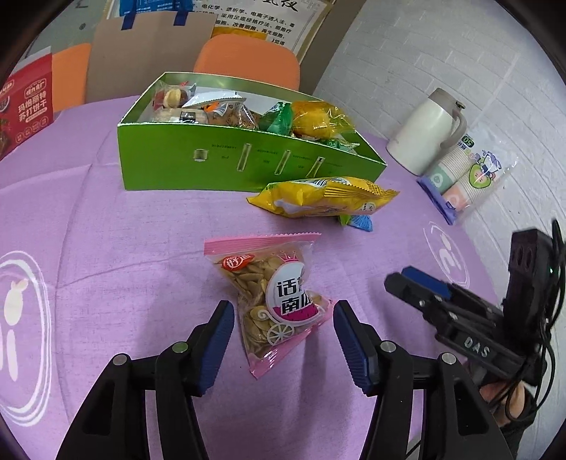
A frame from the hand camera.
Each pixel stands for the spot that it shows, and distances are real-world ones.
Between pixel (242, 190) and pixel (142, 326), the distance is 0.15m.
In this image, the depth of pixel (142, 326) is roughly 0.11m.
In this image, the depth of pixel (242, 190) is roughly 0.21m.
Pixel (259, 100) has a depth from the camera of 0.30m.
The z-distance from the camera to pixel (201, 372) is 0.06m.
From the look of it, pixel (110, 151) is 0.18m from the camera.
